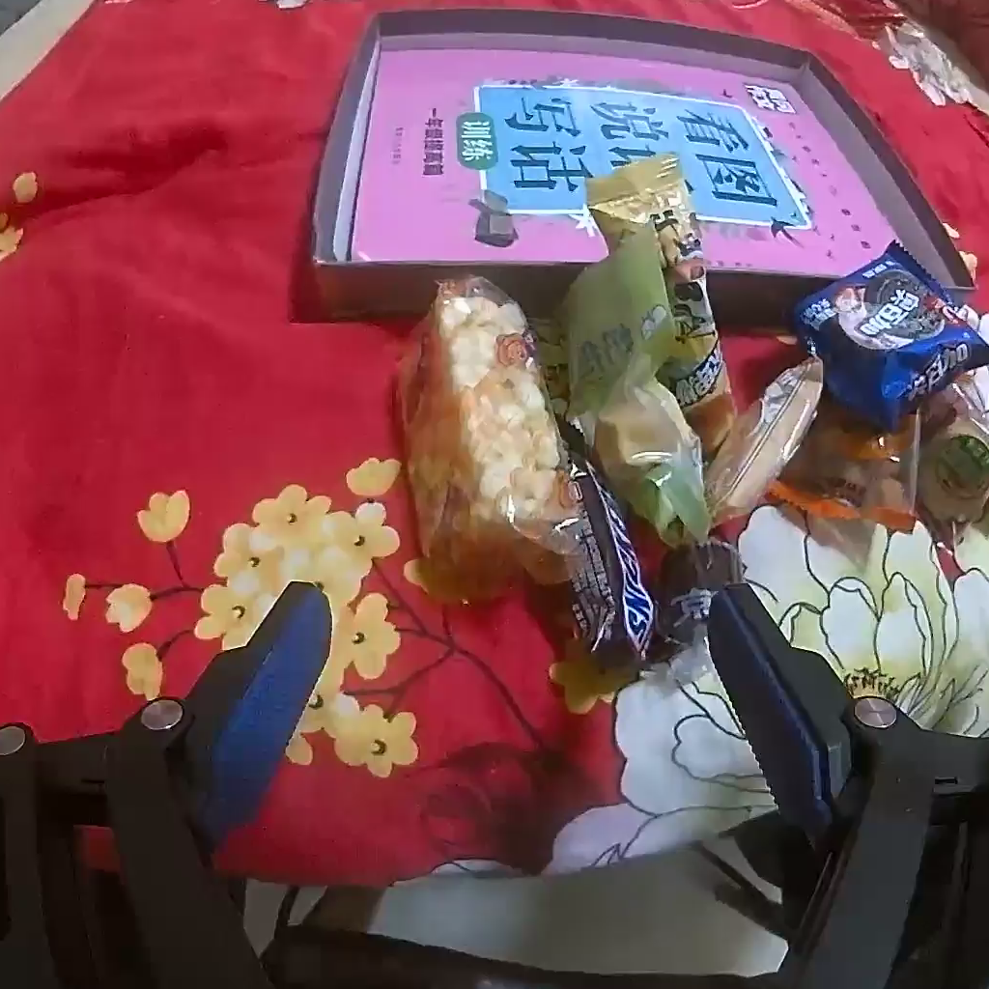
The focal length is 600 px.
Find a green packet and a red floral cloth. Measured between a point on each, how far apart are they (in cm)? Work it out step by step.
Green packet: pixel (620, 327), depth ≈ 17.8 cm
Red floral cloth: pixel (131, 341), depth ≈ 19.3 cm
Difference in the image plane ≈ 18.1 cm
Depth difference = 19.3 − 17.8 = 1.5 cm
Total distance = √(difference in the image plane² + depth difference²) = √(18.1² + 1.5²) = 18.2 cm
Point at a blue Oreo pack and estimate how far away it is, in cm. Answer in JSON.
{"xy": [888, 336], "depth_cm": 18.0}
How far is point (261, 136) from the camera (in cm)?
25.8
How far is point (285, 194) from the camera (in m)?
0.24
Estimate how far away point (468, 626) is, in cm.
16.7
